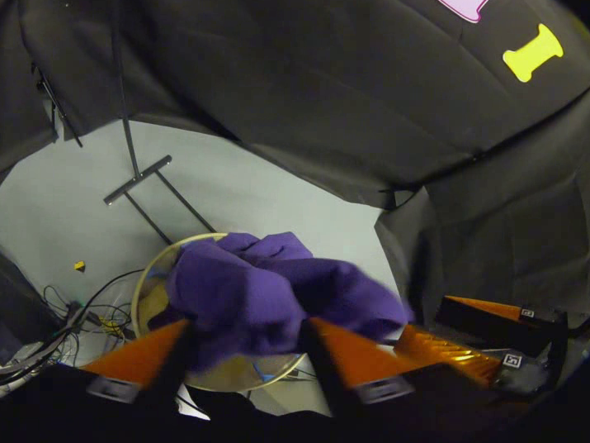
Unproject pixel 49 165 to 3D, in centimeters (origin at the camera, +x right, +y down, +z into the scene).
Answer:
(-111.3, -27.6, 78.9)

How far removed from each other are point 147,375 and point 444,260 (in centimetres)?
88.9

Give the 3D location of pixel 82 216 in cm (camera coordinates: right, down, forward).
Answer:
(-85.5, -0.5, 81.6)

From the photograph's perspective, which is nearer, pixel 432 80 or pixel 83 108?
pixel 432 80

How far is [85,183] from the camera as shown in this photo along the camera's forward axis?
2.763 ft

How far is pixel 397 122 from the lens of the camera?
2.294 ft

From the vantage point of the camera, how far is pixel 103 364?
64mm

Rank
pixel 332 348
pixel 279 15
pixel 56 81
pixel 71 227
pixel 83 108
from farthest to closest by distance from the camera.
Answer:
pixel 71 227 → pixel 83 108 → pixel 56 81 → pixel 279 15 → pixel 332 348

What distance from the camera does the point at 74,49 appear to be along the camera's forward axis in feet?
1.373

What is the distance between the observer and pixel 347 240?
105.4 centimetres

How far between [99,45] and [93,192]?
673mm

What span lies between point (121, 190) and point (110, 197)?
2.32 inches

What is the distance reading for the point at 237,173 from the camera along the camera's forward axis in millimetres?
990

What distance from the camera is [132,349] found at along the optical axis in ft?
0.273

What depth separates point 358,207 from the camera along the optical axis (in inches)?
43.17

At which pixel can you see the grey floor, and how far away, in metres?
[69,199], 0.807 metres

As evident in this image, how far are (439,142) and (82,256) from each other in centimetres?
137.7

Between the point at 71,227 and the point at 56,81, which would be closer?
the point at 56,81
